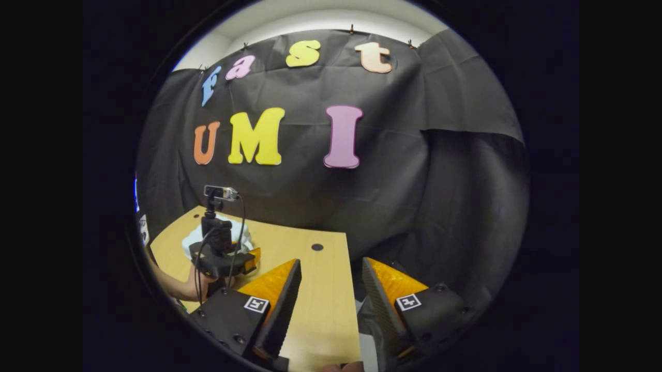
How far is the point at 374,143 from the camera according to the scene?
78.9 centimetres

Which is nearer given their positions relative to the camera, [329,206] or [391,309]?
[391,309]

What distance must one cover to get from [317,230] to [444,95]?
1.116 metres

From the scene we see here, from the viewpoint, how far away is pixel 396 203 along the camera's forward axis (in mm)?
882

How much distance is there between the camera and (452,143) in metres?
0.617

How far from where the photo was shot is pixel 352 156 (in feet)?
2.644

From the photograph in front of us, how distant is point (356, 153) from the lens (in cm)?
80.9

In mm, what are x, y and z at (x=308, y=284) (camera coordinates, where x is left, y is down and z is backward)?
(70, 345, -551)

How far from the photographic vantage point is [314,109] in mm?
757

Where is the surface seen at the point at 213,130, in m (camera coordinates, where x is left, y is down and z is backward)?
(0.730, -0.513, -0.813)

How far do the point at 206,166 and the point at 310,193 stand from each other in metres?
0.751

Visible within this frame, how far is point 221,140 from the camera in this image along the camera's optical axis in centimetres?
83.8

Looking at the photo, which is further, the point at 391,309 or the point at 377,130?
the point at 377,130

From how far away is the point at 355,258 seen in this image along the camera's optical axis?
1.007 metres

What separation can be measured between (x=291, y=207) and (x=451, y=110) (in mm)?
1031

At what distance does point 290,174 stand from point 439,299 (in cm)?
86.5

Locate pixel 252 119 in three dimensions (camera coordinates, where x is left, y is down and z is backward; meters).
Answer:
(0.421, -0.524, -0.778)

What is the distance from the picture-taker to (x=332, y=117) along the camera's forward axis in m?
0.745

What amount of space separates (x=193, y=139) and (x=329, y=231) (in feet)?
3.850

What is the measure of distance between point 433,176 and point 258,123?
996mm
